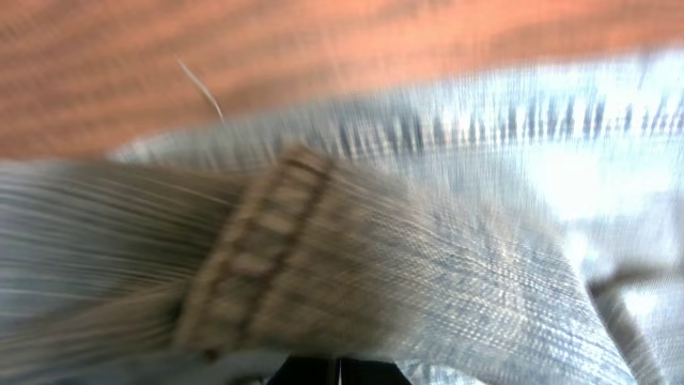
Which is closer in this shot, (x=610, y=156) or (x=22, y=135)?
(x=22, y=135)

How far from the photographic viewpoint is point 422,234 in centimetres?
12.2

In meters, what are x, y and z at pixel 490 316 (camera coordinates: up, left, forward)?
(-0.043, -0.051, 0.121)

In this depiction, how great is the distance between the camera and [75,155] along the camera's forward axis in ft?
0.374

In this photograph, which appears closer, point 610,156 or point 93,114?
point 93,114

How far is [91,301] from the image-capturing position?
0.381 ft

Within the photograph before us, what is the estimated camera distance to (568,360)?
12.3 cm

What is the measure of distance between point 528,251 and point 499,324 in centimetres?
2.9

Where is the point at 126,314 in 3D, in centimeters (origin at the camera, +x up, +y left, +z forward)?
(-4.1, 7.3, 11.6)

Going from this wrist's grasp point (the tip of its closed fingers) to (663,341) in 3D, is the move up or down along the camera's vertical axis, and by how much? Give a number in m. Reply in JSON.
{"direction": "down", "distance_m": 0.027}

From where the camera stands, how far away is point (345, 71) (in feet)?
0.401

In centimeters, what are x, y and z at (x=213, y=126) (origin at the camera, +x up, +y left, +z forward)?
(2.3, 4.4, 11.8)

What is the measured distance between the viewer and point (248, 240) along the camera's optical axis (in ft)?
0.379

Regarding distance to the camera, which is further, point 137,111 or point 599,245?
point 599,245

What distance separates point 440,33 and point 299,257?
9.4cm

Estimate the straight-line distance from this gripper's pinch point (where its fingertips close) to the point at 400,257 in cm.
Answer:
3.3

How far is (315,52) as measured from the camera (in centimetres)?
12.1

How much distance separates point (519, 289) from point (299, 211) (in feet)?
0.276

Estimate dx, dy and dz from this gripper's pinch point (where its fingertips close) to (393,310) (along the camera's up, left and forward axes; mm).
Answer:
(-6, -18, 21)

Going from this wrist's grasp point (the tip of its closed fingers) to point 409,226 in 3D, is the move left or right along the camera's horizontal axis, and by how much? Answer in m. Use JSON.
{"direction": "right", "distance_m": 0.024}

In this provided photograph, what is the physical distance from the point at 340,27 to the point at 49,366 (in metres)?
0.150

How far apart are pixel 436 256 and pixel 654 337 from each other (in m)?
0.103

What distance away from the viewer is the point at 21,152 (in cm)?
11.2

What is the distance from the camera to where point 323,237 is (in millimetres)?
116
